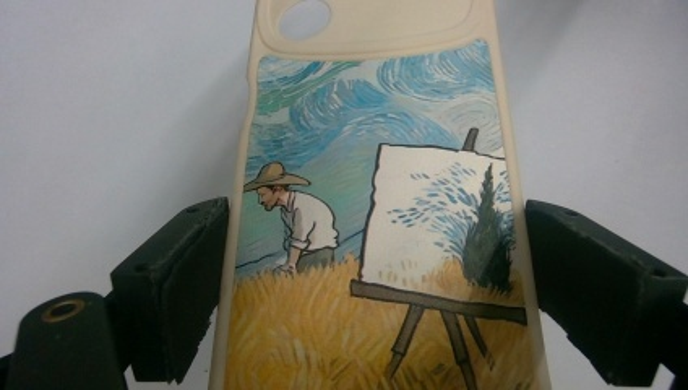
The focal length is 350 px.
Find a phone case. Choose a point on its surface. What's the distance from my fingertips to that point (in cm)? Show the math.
Where the fingertips would meet: at (376, 215), depth ≈ 11.2 cm
Phone case: at (378, 298), depth ≈ 7.3 cm
Ahead = object depth − fingertip depth = 7.3 − 11.2 = -3.9 cm
Right of the fingertips ≈ -0.3 cm
Down from the fingertips ≈ 1.5 cm
Distance = √(ahead² + right² + down²) = √((-3.9)² + (-0.3)² + 1.5²) = 4.2 cm
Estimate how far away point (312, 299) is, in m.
0.073
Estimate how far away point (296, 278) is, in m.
0.074
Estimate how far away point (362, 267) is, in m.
0.075
